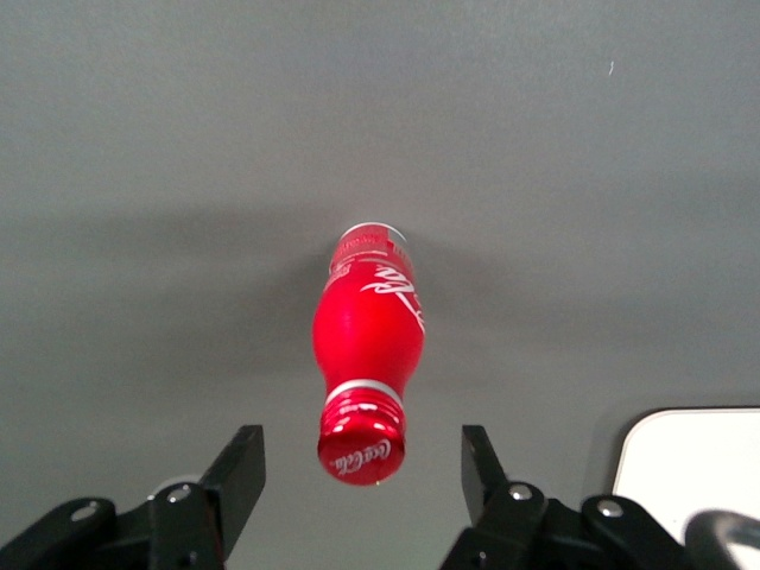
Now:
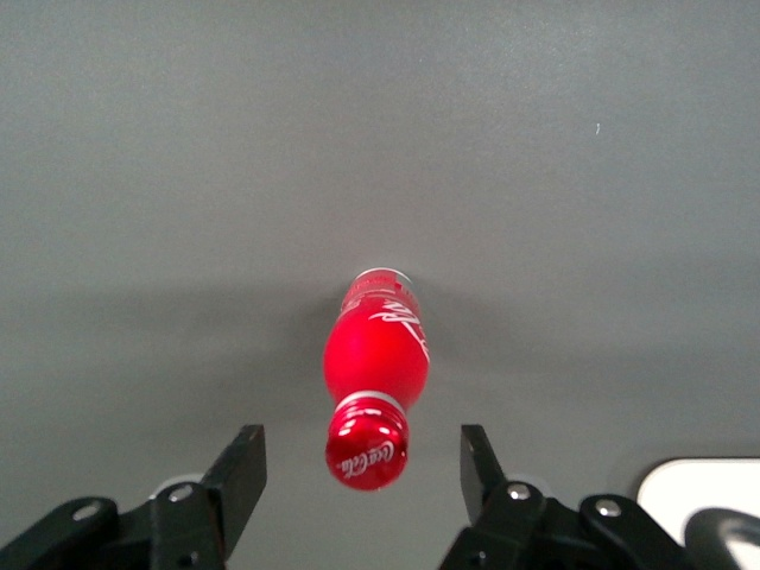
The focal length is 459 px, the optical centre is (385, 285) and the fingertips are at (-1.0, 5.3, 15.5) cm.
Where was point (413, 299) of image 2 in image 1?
[407, 260]
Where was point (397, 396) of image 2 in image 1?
[392, 381]
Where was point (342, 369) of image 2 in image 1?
[333, 352]
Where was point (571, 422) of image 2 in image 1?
[564, 376]
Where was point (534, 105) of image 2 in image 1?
[543, 39]
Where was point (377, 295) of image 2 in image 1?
[368, 258]
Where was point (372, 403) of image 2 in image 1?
[366, 395]
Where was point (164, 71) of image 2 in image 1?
out of view
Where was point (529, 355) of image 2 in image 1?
[524, 311]
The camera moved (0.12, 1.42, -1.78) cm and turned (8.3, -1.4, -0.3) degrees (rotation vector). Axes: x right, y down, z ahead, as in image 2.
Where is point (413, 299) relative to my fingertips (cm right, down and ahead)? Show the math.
Match in image 1: (407, 260)
Lens distortion: small
Without the rotation = (407, 260) rotated by (-8.3, 1.4, 0.3) degrees = (418, 327)
Shift in y = 327 - 299 = 28 px
Pixels from centre = 327 - 285 = 42 px
Depth = (focal length · move down - pixels from centre · move ahead) / shift = (459 · 1.42 - 42 · (-1.78)) / 28 = (651.78 - (-74.76)) / 28 = 726.54 / 28 = 25.9 cm
Right of the camera = (x - centre x) · depth / focal length = (413 - 385) · 25.9 / 459 = 1.6 cm
Down from the camera = (y - centre y) · depth / focal length = (299 - 285) · 25.9 / 459 = 0.8 cm
From the fingertips = (right, down, depth) - fingertips = (1.6, 0.8, 25.9) - (-1.0, 5.3, 15.5) = (2.6, -4.5, 10.4) cm
Would closing now pinch that exact spot? no
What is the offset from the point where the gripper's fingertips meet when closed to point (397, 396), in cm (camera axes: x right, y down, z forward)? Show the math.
Match in image 1: (392, 381)
Lens distortion: small
Without the rotation = (392, 381) rotated by (-8.3, 1.4, 0.3) degrees = (403, 453)
Shift in y = 453 - 396 = 57 px
Pixels from centre = 453 - 285 = 168 px
Depth = (focal length · move down - pixels from centre · move ahead) / shift = (459 · 1.42 - 168 · (-1.78)) / 57 = (651.78 - (-299.04)) / 57 = 950.82 / 57 = 16.7 cm
Right of the camera = (x - centre x) · depth / focal length = (397 - 385) · 16.7 / 459 = 0.4 cm
Down from the camera = (y - centre y) · depth / focal length = (396 - 285) · 16.7 / 459 = 4.0 cm
From the fingertips = (right, down, depth) - fingertips = (0.4, 4.0, 16.7) - (-1.0, 5.3, 15.5) = (1.4, -1.3, 1.2) cm
Would closing now pinch that exact spot? maybe
